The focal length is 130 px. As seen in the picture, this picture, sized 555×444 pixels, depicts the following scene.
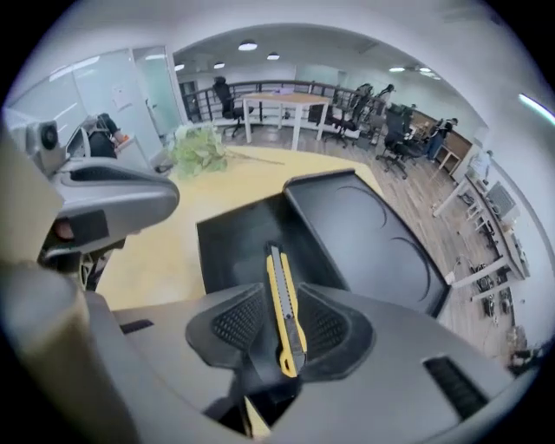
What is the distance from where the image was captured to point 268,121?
239.9 cm

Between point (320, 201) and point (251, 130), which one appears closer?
point (320, 201)

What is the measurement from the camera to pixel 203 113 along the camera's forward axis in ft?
8.189

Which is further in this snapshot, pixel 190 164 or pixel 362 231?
pixel 190 164

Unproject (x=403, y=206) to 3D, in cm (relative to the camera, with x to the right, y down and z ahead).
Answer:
(147.8, -17.2, 124.0)

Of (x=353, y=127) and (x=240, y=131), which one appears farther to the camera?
(x=240, y=131)

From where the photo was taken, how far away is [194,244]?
191mm

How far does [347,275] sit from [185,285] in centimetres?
20.7

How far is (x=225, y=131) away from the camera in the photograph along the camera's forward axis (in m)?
2.308

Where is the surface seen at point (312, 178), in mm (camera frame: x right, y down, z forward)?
(42, -58, 169)

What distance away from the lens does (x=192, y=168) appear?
28.2cm

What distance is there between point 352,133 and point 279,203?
3047 millimetres

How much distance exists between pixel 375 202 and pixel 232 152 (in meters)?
0.362

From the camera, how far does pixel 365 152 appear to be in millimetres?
1983

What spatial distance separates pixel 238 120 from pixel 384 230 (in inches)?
116.88

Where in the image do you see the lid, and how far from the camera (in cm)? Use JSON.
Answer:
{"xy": [374, 233], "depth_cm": 13.2}

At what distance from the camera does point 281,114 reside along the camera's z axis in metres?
2.087

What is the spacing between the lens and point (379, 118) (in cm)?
174.6

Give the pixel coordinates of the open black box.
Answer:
(228, 246)
